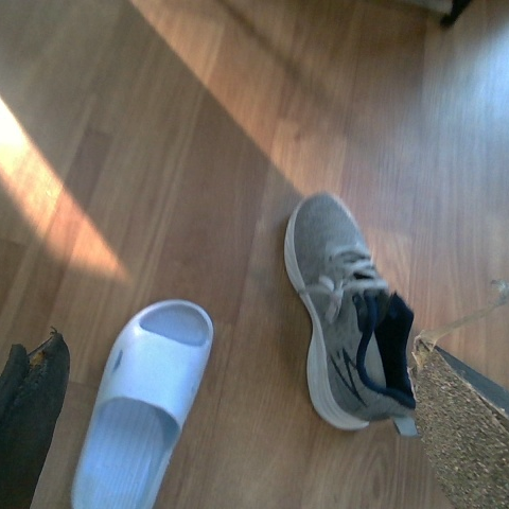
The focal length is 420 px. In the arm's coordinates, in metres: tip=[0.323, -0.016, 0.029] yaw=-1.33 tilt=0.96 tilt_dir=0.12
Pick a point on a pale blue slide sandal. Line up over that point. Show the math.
Pale blue slide sandal: at (138, 403)
Spot straight below the gripper: (136, 427)
Error right in the image ≈ 0.001 m
Error up in the image ≈ 0.024 m
Image right, in the arm's axes = (cos(yaw), sin(yaw)) = (cos(-1.33), sin(-1.33)) = (0.238, -0.971)
Image up, in the arm's axes = (-sin(yaw), cos(yaw)) = (0.971, 0.238)
Move = error right * image right + error up * image up = 0.001 * (0.238, -0.971) + 0.024 * (0.971, 0.238) = (0.024, 0.005) m
New position = tip + move = (0.323, -0.016) + (0.024, 0.005) = (0.347, -0.011) m
Distance to move = sqrt(0.024^2 + 0.005^2) = 0.025 m
Lined up before the move (within 0.02 m)? 0.025 >= 0.02, so no
